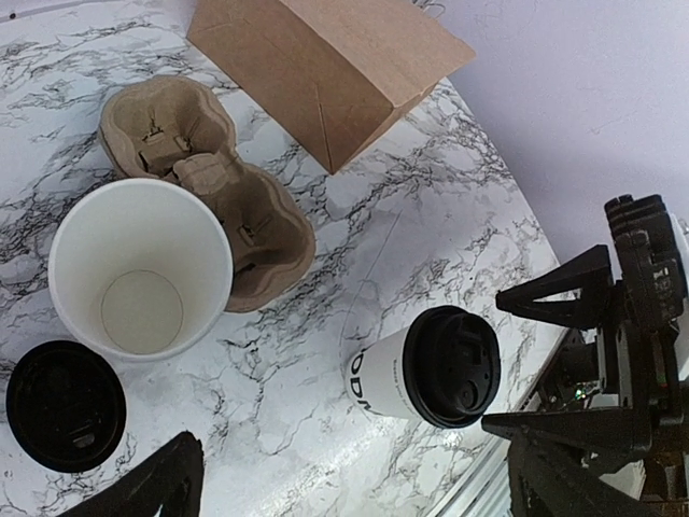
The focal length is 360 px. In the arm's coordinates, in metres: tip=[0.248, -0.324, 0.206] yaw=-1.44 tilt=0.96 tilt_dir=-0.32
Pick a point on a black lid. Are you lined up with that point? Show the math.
Black lid: at (66, 395)
Spot straight below the gripper: (220, 423)
Gap right in the picture: about -0.119 m
Gap up in the picture: about 0.006 m
Picture right, in the arm's axes = (cos(yaw), sin(yaw)) = (cos(-1.44), sin(-1.44)) = (0.130, -0.991)
Picture up, in the arm's axes = (-sin(yaw), cos(yaw)) = (0.991, 0.130)
Move = gap right * picture right + gap up * picture up = -0.119 * (0.130, -0.991) + 0.006 * (0.991, 0.130) = (-0.010, 0.119) m
Target = tip + move = (0.248, -0.324) + (-0.010, 0.119) = (0.238, -0.205) m
Distance to move = sqrt((-0.010)^2 + 0.119^2) = 0.119 m
Lined up (within 0.02 m)? 0.119 >= 0.02, so no
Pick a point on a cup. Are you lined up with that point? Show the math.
Cup: at (140, 263)
Spot straight below the gripper: (220, 423)
Gap right in the picture: about -0.074 m
Gap up in the picture: about 0.109 m
Picture right, in the arm's axes = (cos(yaw), sin(yaw)) = (cos(-1.44), sin(-1.44)) = (0.130, -0.991)
Picture up, in the arm's axes = (-sin(yaw), cos(yaw)) = (0.991, 0.130)
Move = gap right * picture right + gap up * picture up = -0.074 * (0.130, -0.991) + 0.109 * (0.991, 0.130) = (0.098, 0.088) m
Target = tip + move = (0.248, -0.324) + (0.098, 0.088) = (0.346, -0.236) m
Distance to move = sqrt(0.098^2 + 0.088^2) = 0.132 m
Lined up (within 0.02 m)? 0.132 >= 0.02, so no
